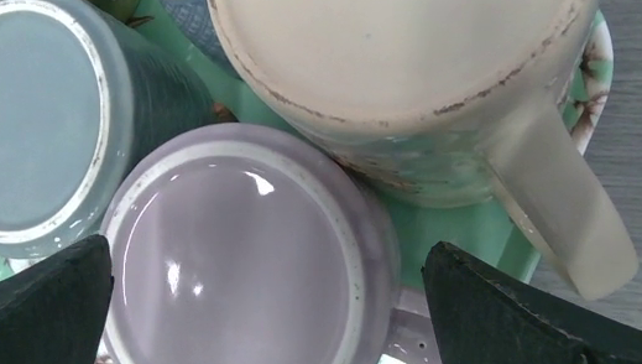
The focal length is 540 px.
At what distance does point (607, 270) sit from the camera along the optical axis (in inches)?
5.97

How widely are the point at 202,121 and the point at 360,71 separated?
0.159 meters

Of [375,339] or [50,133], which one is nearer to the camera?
[375,339]

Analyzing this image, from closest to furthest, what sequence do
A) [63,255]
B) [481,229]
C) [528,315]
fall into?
[528,315] < [63,255] < [481,229]

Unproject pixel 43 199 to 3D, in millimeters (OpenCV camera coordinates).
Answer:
(-100, 6, 184)

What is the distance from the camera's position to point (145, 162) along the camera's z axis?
0.574 feet

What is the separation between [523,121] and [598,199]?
4.1 centimetres

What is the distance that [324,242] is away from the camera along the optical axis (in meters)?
0.156

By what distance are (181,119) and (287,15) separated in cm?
12.7

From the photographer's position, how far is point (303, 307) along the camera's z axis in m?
0.157

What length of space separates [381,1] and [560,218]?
73mm

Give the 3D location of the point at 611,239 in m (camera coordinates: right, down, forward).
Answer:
(0.075, 0.015, 0.145)

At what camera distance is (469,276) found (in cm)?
12.0

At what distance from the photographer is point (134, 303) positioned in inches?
6.74

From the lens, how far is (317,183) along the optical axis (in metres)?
0.157

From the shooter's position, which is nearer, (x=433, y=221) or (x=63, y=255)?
(x=63, y=255)

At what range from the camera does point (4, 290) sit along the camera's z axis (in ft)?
0.321
